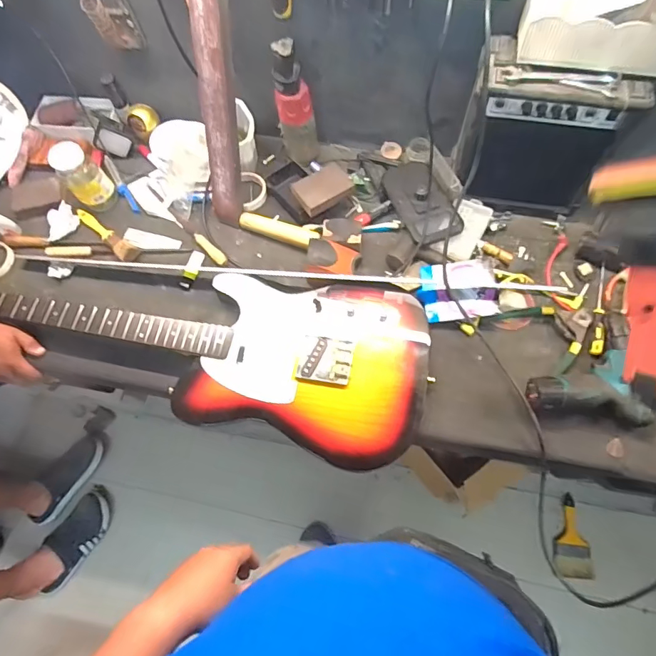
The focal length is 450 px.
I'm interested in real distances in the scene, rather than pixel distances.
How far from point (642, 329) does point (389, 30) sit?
1.958 feet

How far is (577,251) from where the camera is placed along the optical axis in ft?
2.666

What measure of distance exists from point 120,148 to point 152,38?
0.235 m

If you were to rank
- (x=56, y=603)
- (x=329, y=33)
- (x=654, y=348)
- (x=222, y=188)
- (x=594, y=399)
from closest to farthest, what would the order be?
(x=654, y=348)
(x=594, y=399)
(x=329, y=33)
(x=222, y=188)
(x=56, y=603)

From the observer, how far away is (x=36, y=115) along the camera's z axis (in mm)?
983

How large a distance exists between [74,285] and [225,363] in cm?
38.4

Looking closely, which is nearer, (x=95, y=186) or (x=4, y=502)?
(x=95, y=186)

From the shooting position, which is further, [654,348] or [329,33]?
[329,33]

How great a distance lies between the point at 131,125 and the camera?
96.2cm

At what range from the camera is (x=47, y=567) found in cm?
131.6

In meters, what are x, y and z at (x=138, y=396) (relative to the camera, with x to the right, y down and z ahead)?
(-0.646, 0.232, 1.523)

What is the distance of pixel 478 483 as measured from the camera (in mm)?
1189

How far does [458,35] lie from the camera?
69.4 centimetres

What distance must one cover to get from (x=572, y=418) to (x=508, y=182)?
0.441 m

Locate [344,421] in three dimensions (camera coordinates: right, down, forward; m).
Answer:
(0.026, 0.145, 0.694)

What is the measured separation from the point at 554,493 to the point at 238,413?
1.105 m

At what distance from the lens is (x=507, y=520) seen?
1.342m

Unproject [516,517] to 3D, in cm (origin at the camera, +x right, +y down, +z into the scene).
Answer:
(56.7, 57.0, 134.2)

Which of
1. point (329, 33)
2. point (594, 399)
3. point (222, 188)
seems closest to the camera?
point (594, 399)

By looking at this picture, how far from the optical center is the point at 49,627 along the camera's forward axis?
1305mm

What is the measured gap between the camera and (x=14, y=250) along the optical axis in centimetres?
89.5

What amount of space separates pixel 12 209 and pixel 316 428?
77.4cm

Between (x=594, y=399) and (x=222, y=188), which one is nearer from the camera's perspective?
(x=594, y=399)
